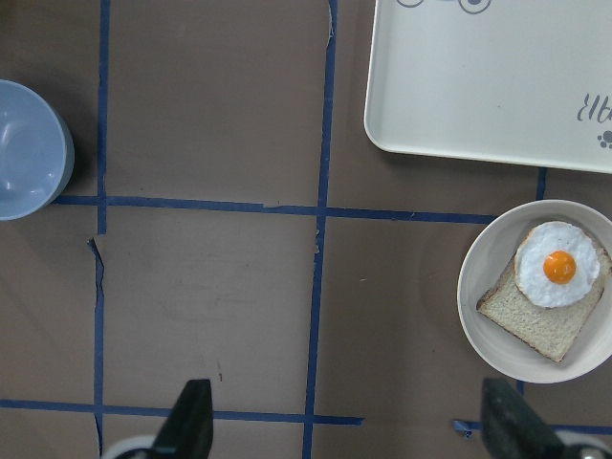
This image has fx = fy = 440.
[request] if the hand moves 400 millimeters straight ahead, does it still fall short of the bread
[reply] No.
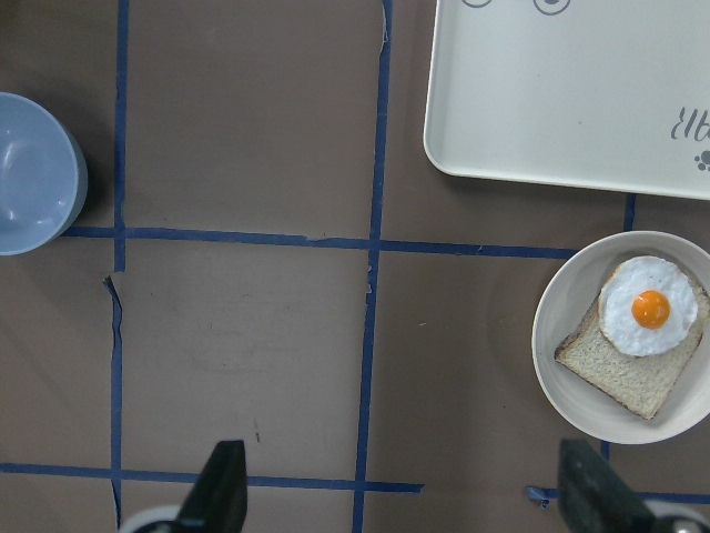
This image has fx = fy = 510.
[request] if the hand moves 200 millimeters straight ahead, does it still fall short of the plate seen at (572, 289)
[reply] Yes.
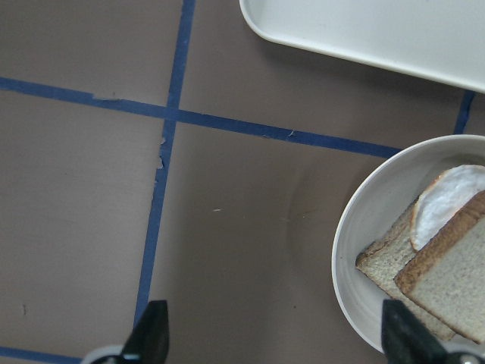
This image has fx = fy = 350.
[request] if the hand moves 300 millimeters straight ahead, does it still fall short of the fried egg
[reply] No.
